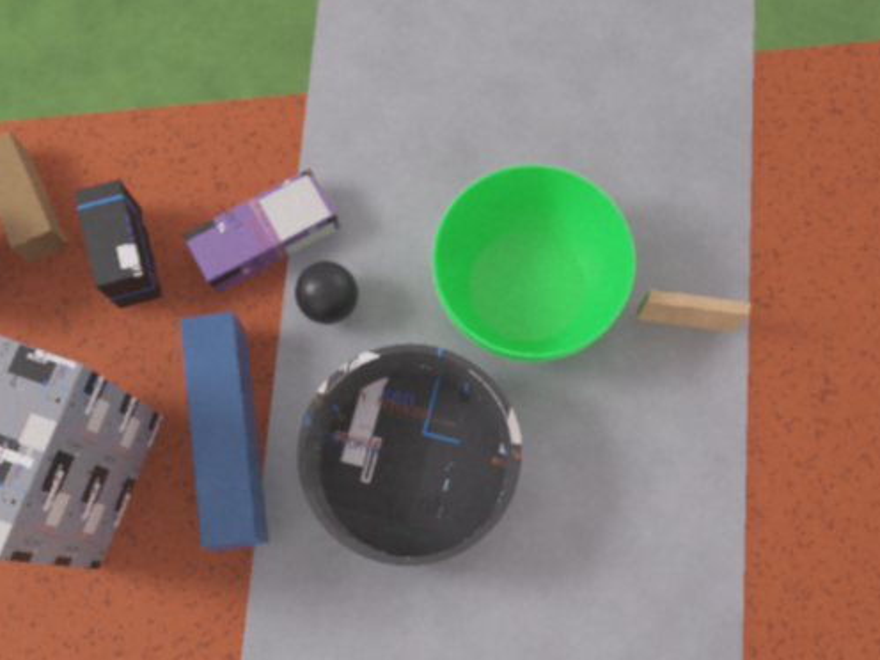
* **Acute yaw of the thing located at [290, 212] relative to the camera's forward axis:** 63°
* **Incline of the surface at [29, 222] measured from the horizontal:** 0°
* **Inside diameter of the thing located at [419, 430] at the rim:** 5 inches
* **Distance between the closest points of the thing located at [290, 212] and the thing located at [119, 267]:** 1 inch
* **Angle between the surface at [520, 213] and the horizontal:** 50°
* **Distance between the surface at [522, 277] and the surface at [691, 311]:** 4 inches
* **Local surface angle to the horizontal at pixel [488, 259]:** 1°
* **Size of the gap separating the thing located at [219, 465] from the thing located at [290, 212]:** 1 inch
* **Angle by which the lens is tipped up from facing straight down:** 16°
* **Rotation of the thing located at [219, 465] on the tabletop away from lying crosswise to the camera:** 82°
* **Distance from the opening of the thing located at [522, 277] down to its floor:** 2 inches
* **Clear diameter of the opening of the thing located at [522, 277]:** 4 inches
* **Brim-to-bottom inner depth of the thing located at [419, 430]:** 2 inches
